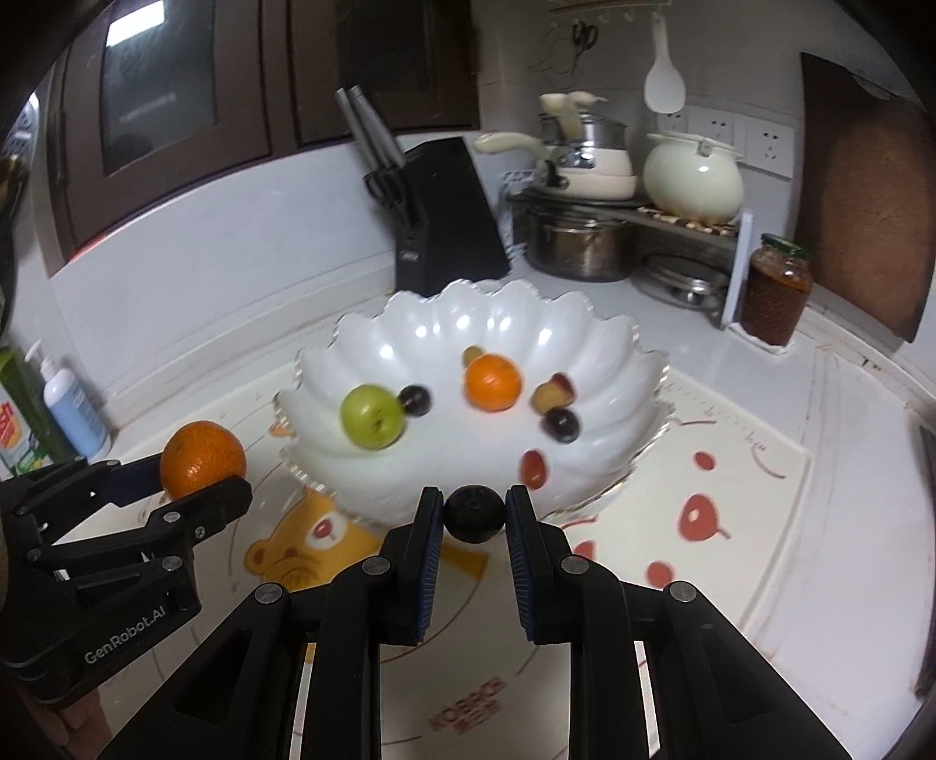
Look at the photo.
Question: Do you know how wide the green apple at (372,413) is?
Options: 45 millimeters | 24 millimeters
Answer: 45 millimeters

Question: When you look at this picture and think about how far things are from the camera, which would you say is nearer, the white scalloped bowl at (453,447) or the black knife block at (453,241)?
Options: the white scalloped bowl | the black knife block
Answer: the white scalloped bowl

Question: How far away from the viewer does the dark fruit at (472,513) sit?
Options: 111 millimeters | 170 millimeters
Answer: 111 millimeters

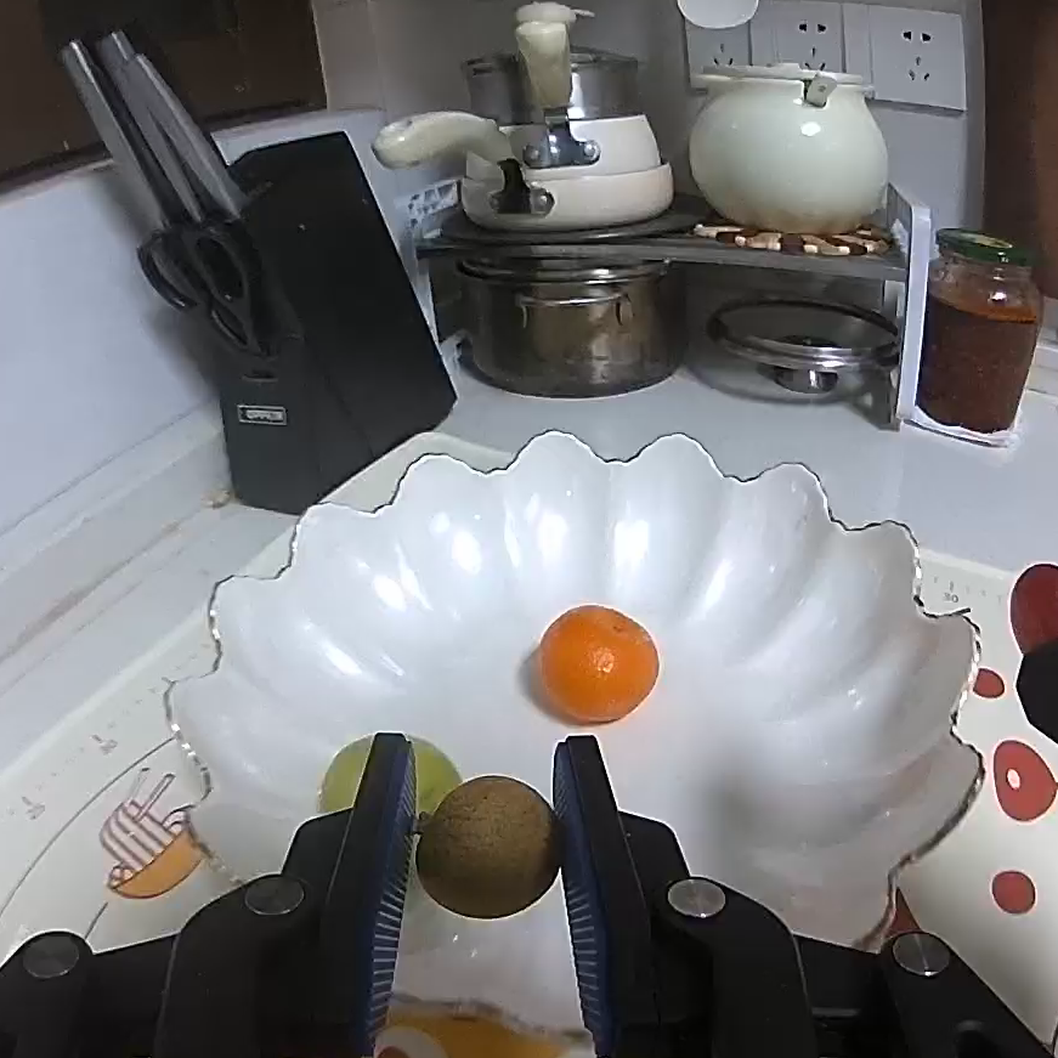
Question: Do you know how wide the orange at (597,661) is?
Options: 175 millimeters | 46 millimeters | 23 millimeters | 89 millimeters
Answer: 46 millimeters

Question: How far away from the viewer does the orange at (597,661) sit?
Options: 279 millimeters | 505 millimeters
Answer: 279 millimeters

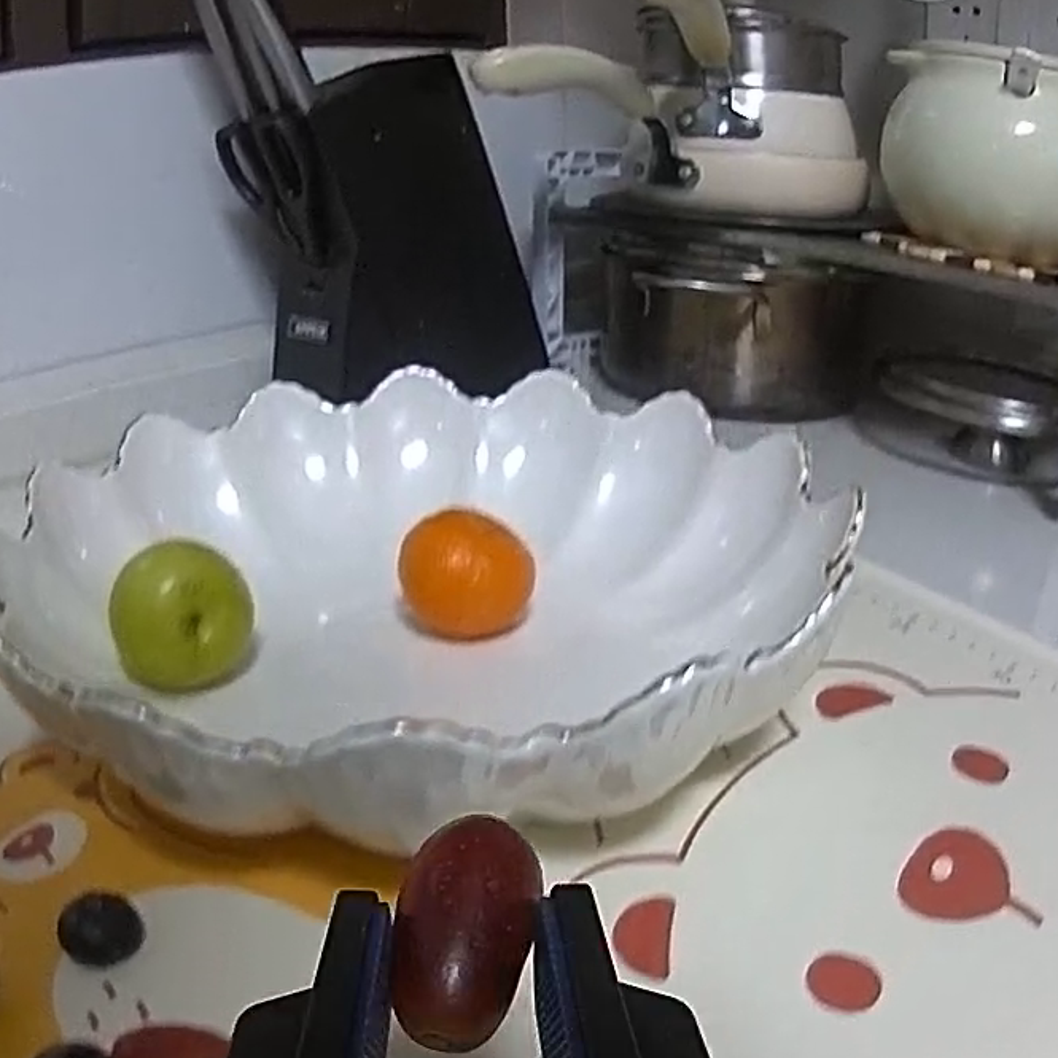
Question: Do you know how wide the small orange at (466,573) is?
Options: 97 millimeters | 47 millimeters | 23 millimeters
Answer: 47 millimeters

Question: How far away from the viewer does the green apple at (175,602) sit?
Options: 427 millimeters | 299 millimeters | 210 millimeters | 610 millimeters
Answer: 299 millimeters

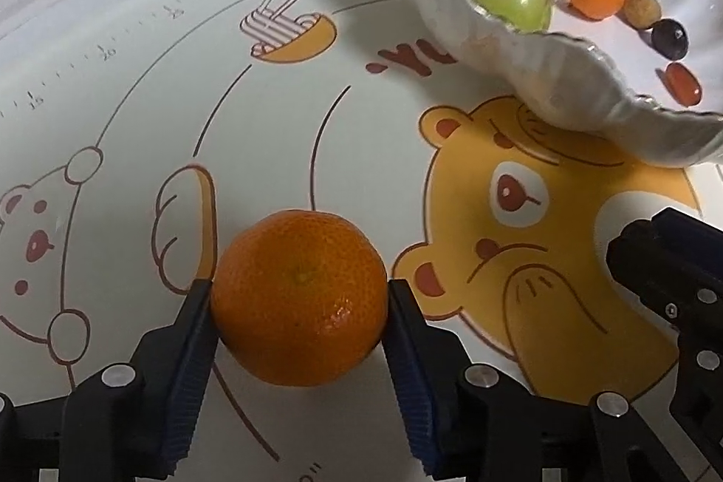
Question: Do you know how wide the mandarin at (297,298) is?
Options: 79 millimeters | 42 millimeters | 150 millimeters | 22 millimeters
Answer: 42 millimeters

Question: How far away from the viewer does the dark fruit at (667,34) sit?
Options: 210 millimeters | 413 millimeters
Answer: 210 millimeters

